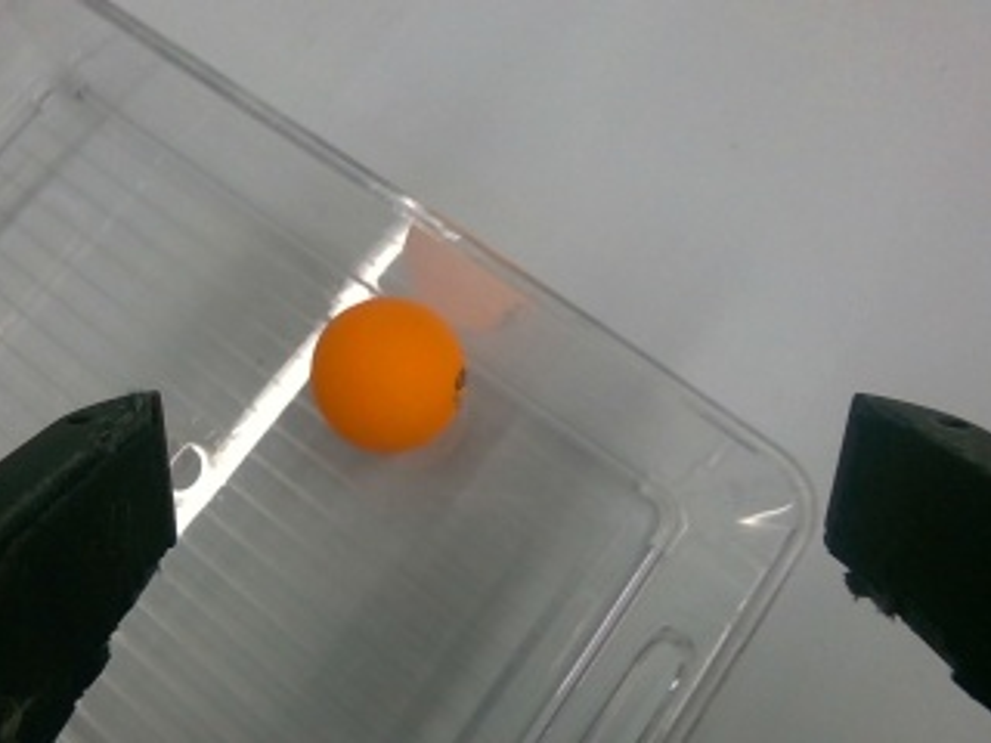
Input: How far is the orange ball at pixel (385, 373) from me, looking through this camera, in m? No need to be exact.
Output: 0.16 m.
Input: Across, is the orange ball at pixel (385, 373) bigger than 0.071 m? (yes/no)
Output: No.
